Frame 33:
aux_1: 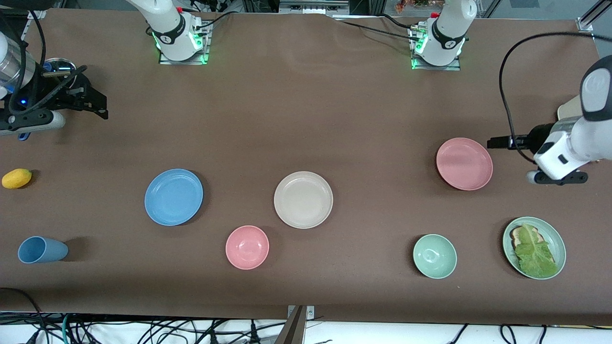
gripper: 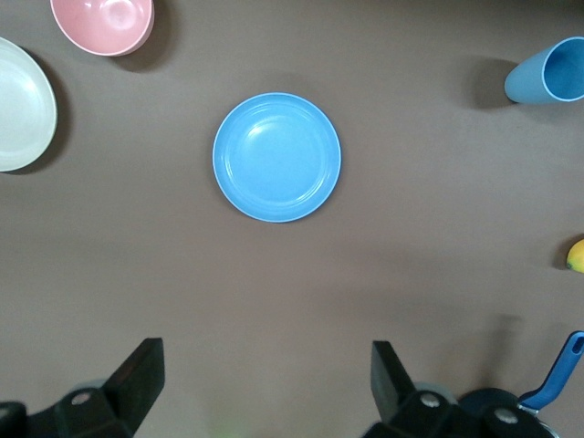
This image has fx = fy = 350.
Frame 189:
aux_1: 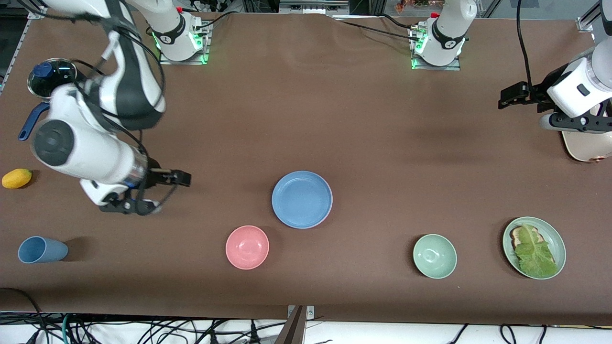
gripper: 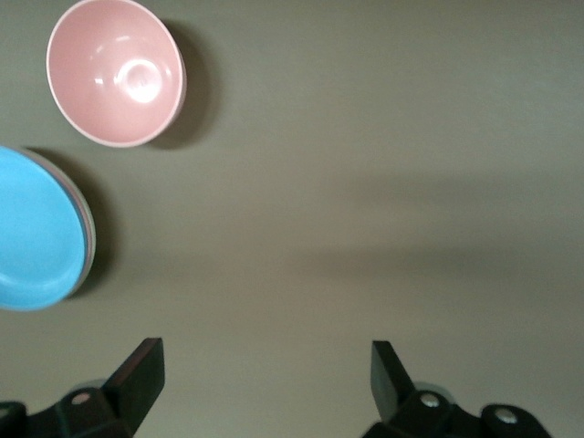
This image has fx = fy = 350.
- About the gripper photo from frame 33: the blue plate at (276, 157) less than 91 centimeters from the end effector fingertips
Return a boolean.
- true
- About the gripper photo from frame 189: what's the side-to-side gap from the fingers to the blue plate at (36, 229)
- left: 29.8 centimeters
